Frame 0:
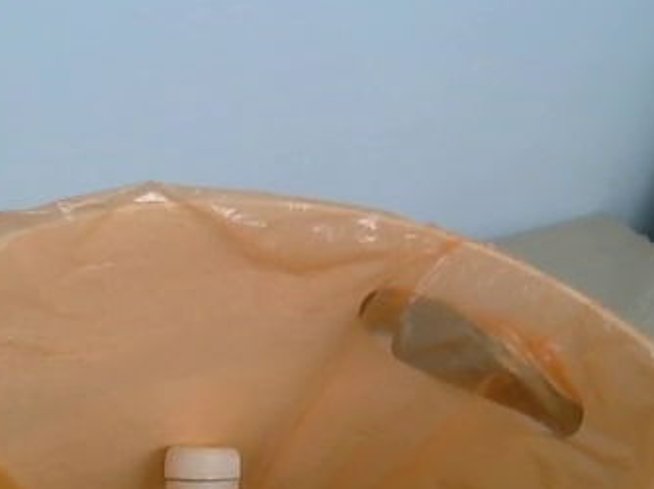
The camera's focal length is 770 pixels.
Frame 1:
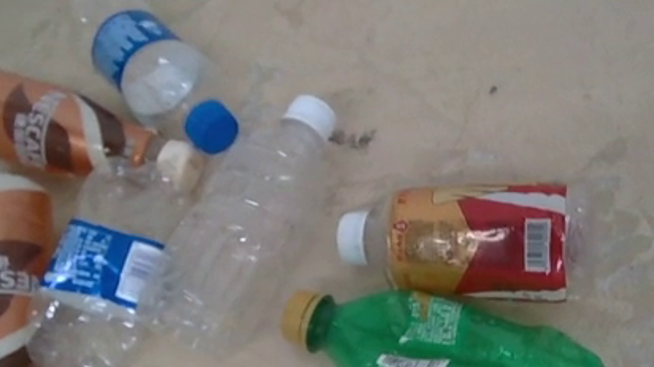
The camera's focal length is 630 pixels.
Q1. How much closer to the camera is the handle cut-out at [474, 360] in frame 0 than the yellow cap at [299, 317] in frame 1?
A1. 6.2 centimetres.

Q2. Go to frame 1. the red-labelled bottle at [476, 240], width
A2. 5.5 centimetres.

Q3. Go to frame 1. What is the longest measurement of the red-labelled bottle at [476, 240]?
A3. 12.7 centimetres.

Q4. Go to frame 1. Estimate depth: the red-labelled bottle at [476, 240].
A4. 30.3 centimetres.

